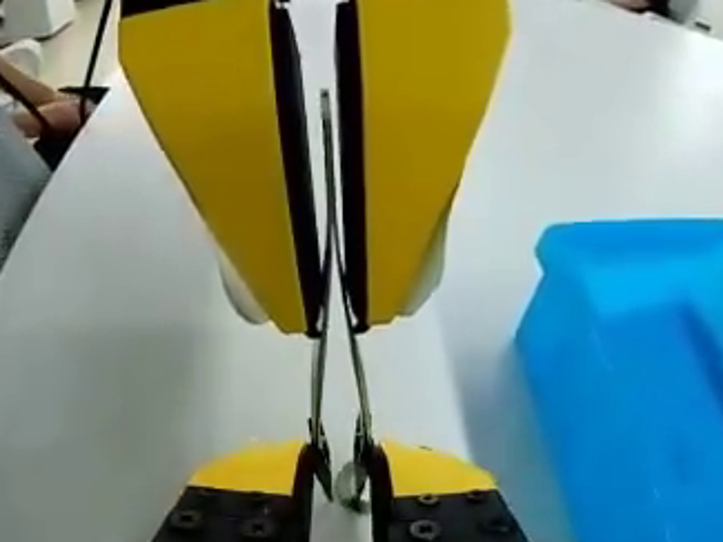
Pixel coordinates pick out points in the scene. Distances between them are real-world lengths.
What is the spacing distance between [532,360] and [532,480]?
0.144ft

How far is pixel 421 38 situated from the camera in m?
0.052

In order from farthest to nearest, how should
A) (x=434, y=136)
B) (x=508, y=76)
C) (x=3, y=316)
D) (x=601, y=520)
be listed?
(x=508, y=76) > (x=3, y=316) > (x=601, y=520) > (x=434, y=136)

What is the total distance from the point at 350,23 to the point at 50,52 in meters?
3.112

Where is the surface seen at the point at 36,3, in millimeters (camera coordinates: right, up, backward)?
(-2158, 1734, -2188)

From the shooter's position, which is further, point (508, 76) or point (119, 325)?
point (508, 76)

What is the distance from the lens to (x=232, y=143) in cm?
5.4

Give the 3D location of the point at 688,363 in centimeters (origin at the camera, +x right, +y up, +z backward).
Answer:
(14.5, -4.4, -17.0)

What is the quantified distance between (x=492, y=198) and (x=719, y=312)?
133mm

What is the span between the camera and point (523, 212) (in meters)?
0.235

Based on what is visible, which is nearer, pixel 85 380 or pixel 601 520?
pixel 601 520

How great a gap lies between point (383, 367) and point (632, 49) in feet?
1.824

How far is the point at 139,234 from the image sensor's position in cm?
20.4

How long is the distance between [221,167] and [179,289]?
0.471ft

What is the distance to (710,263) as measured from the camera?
170 millimetres

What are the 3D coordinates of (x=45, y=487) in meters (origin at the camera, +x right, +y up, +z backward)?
(-0.105, -0.076, -0.120)

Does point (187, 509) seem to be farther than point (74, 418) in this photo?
No

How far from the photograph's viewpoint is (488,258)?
0.690 feet

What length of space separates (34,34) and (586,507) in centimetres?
360.3

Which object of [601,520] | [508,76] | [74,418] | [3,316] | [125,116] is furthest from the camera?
[508,76]

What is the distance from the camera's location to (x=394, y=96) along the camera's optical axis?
5.5 centimetres

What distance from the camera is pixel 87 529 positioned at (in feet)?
0.376

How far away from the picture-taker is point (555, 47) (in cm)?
43.3
